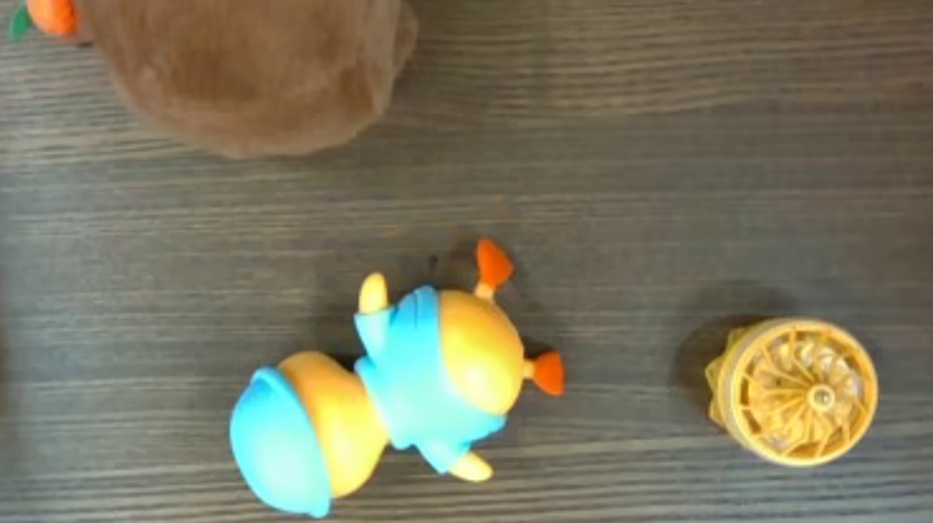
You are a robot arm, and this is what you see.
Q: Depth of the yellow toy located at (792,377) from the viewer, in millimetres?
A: 277
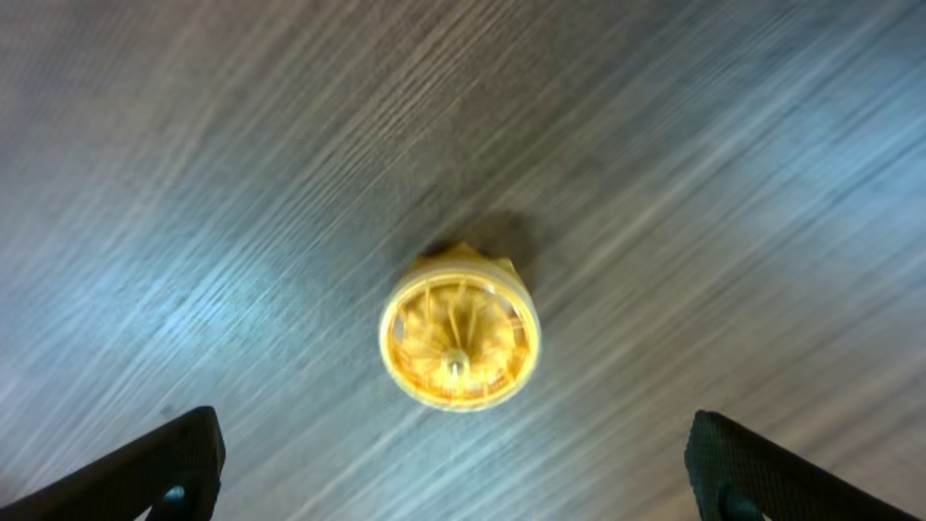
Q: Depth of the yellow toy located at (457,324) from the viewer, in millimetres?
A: 145
